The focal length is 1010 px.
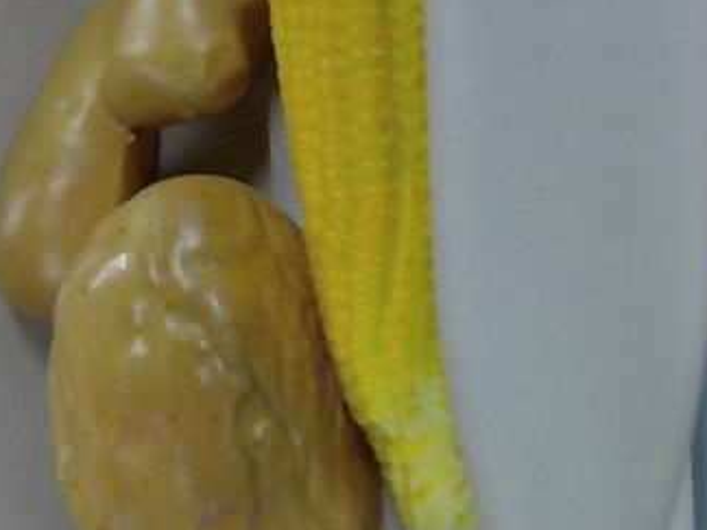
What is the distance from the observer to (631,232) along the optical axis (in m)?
0.094

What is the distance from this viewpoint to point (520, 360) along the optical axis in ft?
0.316

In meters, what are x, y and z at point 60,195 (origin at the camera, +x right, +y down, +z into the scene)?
(-0.063, -0.015, 0.230)

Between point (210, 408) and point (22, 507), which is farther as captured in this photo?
point (22, 507)

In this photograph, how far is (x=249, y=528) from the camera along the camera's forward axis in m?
0.193

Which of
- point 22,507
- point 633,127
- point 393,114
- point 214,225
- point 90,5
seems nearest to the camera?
point 633,127

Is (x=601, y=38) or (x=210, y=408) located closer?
(x=601, y=38)

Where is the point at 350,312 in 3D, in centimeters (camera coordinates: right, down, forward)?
(0.0, 0.9, 18.6)

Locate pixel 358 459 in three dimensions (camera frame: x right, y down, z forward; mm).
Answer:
(1, 39, 201)

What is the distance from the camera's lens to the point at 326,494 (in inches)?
7.71

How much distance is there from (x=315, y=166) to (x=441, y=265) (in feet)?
0.289

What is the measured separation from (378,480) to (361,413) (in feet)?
0.072

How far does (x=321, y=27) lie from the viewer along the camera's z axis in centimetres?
17.9

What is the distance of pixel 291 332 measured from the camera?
0.196 metres

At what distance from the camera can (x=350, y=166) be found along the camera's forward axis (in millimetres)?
180

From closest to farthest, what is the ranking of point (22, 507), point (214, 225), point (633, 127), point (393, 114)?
point (633, 127) → point (393, 114) → point (214, 225) → point (22, 507)

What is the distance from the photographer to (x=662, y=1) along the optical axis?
93mm

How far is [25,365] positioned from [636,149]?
18.2 centimetres

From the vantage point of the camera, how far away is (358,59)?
0.176m

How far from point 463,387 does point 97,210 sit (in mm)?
149

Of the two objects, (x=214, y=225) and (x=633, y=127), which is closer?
(x=633, y=127)

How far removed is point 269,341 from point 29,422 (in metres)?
0.073
